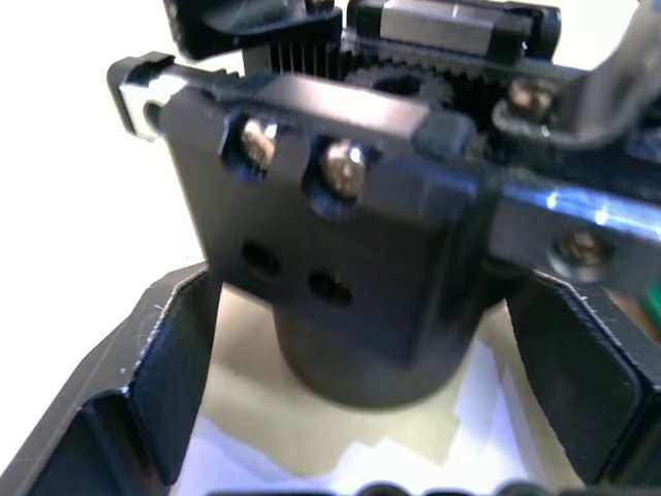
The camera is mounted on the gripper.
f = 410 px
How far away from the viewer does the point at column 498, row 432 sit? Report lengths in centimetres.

8.2 centimetres

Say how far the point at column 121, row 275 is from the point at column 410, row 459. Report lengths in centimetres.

8.5 centimetres

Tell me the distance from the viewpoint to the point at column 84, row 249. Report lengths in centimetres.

11.6 centimetres

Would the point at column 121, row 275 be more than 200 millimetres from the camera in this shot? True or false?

False

